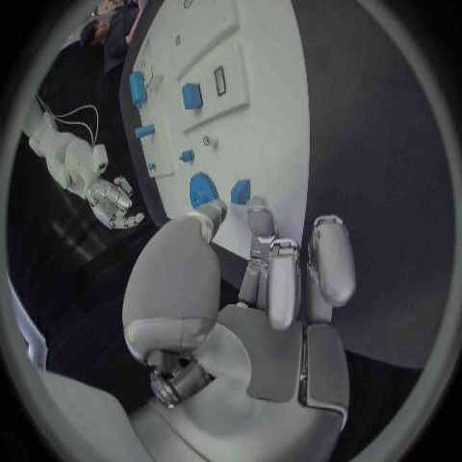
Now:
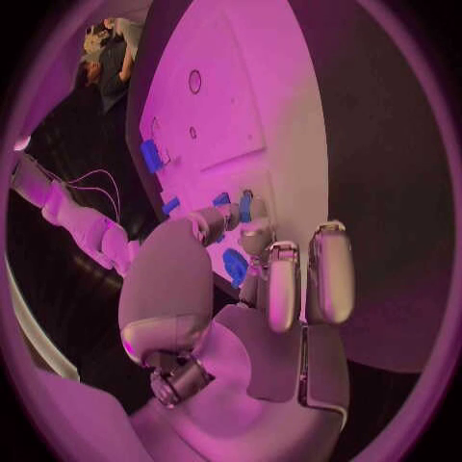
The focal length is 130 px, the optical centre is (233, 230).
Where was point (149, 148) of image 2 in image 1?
[137, 79]
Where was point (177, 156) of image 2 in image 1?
[160, 73]
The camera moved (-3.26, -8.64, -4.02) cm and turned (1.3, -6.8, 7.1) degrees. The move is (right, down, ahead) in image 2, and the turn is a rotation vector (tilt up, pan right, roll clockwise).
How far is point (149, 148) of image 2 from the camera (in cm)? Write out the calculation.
Same point in image 1: (137, 79)
Lens distortion: too large to triangulate
Depth: about 22.5 cm
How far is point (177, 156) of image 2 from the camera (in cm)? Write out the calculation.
Same point in image 1: (160, 73)
Lens distortion: too large to triangulate
Depth: about 18.8 cm
